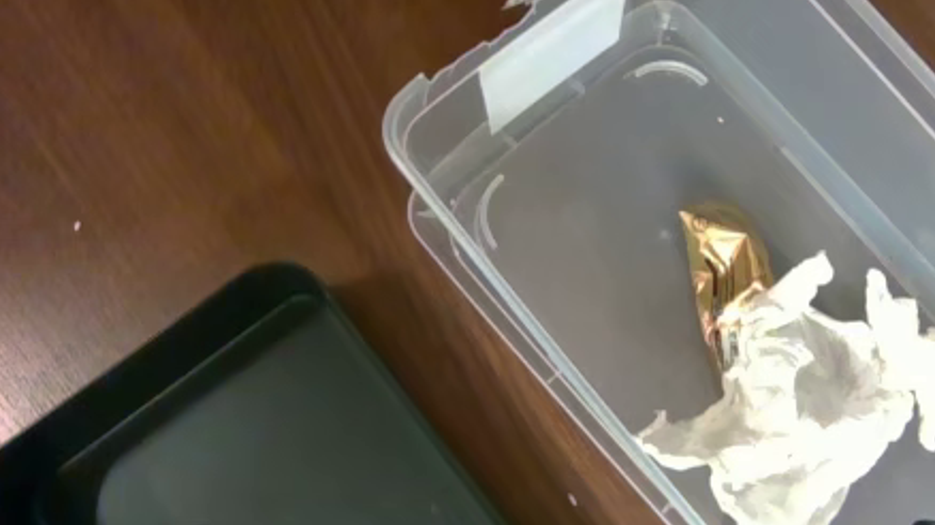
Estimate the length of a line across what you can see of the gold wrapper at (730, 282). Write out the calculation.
Physical size ≈ 3.9 cm
Endpoints: (694, 290), (771, 275)
Size in the image = sqrt((771 - 694)^2 + (290 - 275)^2) = 78 px
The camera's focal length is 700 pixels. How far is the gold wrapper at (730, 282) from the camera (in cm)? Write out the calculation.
Distance from the camera = focal length * physical size / size in the image = 700 * 3.9 / 78 = 35.0 cm
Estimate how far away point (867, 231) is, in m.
0.367
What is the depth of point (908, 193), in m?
0.334
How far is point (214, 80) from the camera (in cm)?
36.1
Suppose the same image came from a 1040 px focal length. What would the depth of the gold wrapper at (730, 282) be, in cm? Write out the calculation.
Distance from the camera = focal length * physical size / size in the image = 1040 * 3.9 / 78 = 52.0 cm
